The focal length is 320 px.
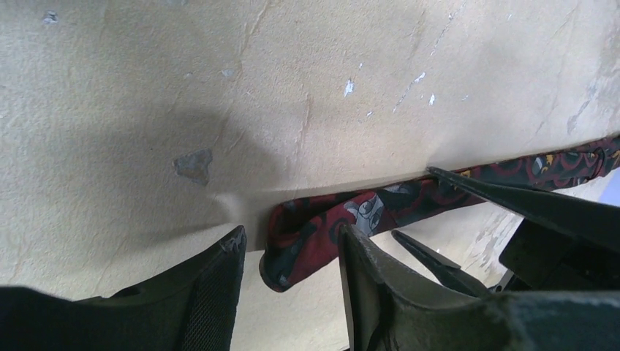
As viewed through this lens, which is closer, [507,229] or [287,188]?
[287,188]

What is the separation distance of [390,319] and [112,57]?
0.376 feet

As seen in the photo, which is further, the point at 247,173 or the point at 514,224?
the point at 514,224

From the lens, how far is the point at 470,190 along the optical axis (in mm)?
203

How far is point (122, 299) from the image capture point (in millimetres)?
64

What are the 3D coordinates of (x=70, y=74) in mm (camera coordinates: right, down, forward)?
(-78, -33, 99)

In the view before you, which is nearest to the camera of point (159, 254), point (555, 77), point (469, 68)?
point (159, 254)

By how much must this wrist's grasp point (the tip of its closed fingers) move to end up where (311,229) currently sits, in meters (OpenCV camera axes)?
(0.006, 0.002, 0.018)

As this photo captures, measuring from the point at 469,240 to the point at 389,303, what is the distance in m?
0.311

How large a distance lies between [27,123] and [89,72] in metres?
0.025

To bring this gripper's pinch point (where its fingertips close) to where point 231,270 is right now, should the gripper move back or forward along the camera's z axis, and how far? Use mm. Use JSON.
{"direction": "back", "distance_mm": 35}

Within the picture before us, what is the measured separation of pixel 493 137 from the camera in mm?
269

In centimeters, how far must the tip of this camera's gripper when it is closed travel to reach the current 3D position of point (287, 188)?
2.9

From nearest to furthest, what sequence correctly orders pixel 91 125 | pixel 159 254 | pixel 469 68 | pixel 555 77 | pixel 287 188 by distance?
1. pixel 91 125
2. pixel 159 254
3. pixel 287 188
4. pixel 469 68
5. pixel 555 77

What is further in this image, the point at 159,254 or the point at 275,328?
the point at 275,328

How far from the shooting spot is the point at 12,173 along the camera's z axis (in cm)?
10.2

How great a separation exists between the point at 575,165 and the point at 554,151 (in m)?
0.042

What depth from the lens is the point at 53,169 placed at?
0.107 metres

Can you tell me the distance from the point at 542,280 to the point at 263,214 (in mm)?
175

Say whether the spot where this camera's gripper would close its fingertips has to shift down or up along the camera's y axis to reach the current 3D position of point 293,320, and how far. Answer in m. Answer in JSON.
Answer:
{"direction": "down", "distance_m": 0.076}

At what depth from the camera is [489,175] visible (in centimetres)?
27.2

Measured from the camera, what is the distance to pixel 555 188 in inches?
14.46

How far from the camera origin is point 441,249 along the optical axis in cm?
30.9

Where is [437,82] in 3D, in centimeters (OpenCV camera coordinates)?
(7.8, -6.1, 19.8)

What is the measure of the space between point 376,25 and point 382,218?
115 millimetres

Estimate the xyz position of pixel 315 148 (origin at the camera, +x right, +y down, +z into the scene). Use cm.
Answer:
(0.0, -1.6, 16.7)

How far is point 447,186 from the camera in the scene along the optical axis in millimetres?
238
